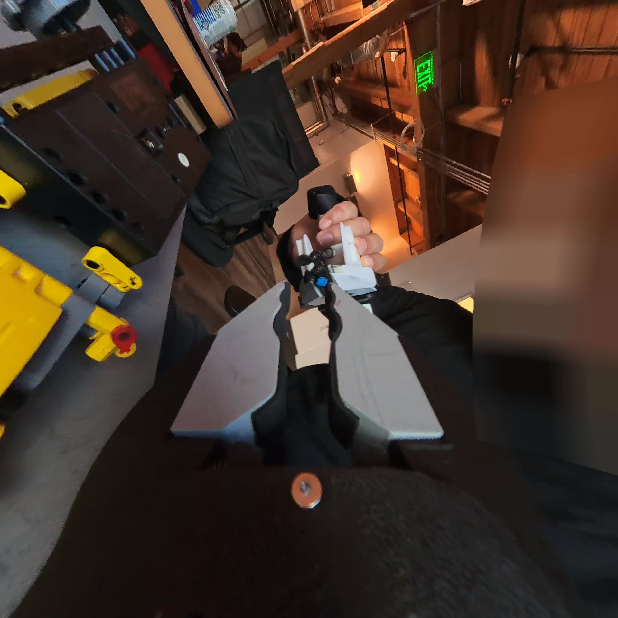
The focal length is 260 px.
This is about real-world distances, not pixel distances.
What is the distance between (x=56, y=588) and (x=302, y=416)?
23.7 centimetres

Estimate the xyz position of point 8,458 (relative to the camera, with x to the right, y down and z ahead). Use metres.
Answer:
(-0.088, 0.044, 0.076)

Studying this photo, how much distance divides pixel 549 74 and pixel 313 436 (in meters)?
3.971

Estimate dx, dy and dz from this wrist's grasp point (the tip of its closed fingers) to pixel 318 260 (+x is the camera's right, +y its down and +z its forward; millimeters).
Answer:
(7, -18, 26)

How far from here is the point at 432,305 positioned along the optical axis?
397mm

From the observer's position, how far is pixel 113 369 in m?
0.119

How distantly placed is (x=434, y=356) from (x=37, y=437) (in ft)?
1.136

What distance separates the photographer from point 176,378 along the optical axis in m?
0.077

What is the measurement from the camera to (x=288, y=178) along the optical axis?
1023 mm

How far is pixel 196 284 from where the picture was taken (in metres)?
1.652

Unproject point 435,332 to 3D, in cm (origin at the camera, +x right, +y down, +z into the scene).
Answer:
(17.2, 3.2, 35.3)

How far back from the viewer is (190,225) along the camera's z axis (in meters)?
0.895

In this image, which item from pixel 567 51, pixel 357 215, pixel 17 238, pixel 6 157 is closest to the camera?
pixel 6 157

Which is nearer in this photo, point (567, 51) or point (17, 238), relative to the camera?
point (17, 238)

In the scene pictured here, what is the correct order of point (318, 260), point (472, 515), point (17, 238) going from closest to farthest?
1. point (472, 515)
2. point (17, 238)
3. point (318, 260)

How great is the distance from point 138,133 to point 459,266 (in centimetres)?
343.3

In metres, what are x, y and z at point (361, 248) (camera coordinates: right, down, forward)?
(0.048, -0.055, 0.236)

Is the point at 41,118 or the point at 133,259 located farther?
the point at 133,259

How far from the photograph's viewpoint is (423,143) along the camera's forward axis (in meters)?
3.968

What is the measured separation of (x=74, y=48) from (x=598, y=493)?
43.3cm

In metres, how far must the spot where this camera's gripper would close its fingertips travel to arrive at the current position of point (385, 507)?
0.118

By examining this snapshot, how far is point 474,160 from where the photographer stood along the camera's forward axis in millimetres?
3768

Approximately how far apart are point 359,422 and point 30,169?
13.3cm

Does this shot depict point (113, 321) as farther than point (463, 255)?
No

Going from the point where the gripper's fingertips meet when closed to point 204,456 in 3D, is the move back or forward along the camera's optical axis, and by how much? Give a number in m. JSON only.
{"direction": "back", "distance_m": 0.094}

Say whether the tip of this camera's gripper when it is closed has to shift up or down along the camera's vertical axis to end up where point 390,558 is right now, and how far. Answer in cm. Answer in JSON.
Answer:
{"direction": "down", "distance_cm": 5.5}

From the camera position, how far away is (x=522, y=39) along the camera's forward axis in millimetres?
2520
